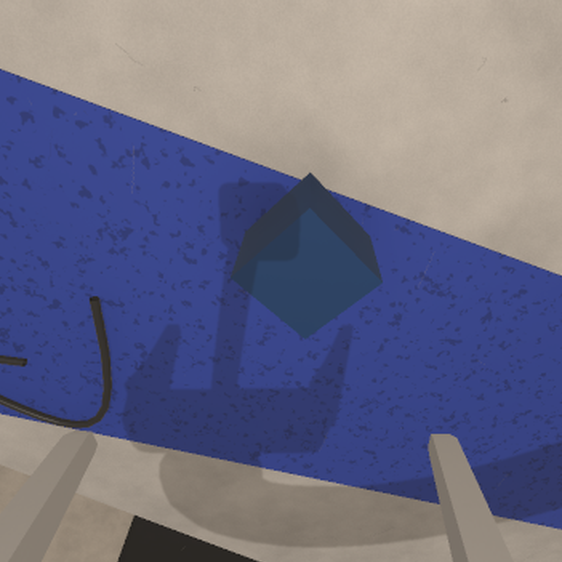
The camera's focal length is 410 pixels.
fingertips to the cube: 75 millimeters
the spot at (162, 271) side relative to gripper (left/right): left
the spot at (53, 399) left-right relation to gripper: left
remaining stroke from fingertips to the spot at (132, 152): 116 millimeters
